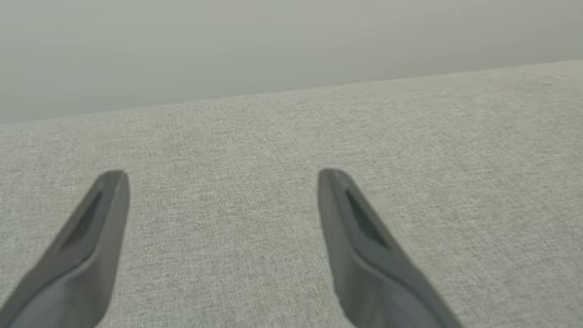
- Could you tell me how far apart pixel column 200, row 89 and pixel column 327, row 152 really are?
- 14 in.
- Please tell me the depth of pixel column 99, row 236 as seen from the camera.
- 3 in.
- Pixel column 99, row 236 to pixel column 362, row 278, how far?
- 2 in.
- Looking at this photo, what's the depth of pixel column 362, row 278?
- 3 in.
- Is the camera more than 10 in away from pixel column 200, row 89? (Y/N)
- Y.
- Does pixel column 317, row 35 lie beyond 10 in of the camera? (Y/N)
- Y.
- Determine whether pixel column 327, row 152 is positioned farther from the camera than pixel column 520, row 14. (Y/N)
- N.
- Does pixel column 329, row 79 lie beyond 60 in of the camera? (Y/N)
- N.
